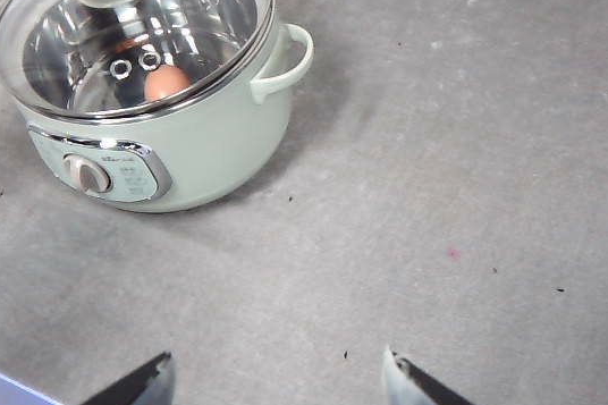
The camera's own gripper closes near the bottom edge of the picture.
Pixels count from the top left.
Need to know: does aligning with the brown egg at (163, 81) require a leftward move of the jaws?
yes
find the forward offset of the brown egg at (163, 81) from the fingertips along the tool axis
Looking down the gripper's axis, the fingertips are behind the brown egg at (163, 81) by 0.410 metres.
